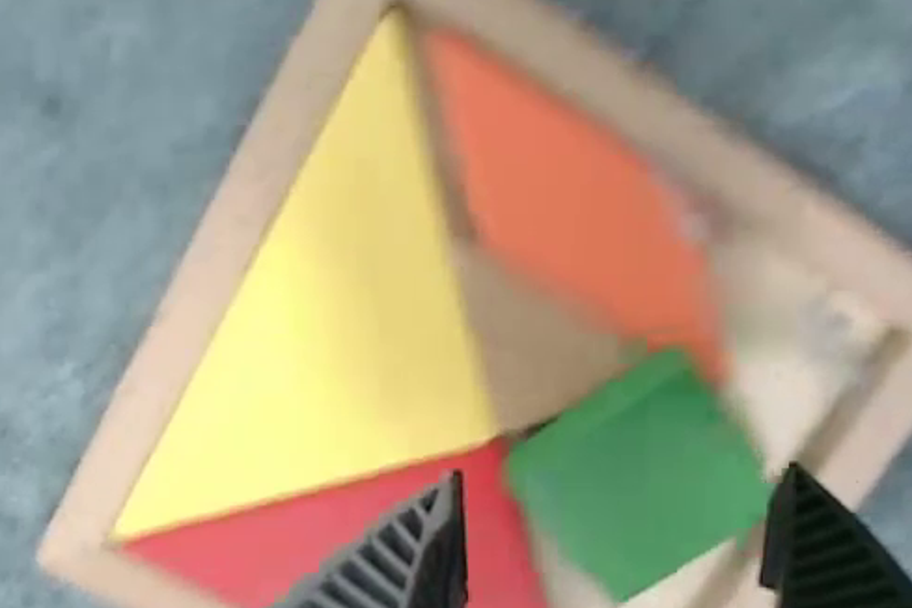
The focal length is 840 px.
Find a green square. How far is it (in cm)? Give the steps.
Pixel: (636, 469)
Opposite edges: (550, 541), (735, 421)
Span in the image = sqrt((735 - 550)^2 + (541 - 421)^2) = 221 px
Actual span ≈ 3.8 cm
Depth = focal length * actual span / span in the image = 840 * 3.8 / 221 = 14.4 cm
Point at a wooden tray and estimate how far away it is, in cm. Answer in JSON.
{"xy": [219, 271], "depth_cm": 13.7}
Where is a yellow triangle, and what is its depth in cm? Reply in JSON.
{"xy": [325, 317], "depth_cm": 14.0}
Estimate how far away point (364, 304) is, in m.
0.140
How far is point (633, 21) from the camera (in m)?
0.140
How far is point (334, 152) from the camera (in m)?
0.134
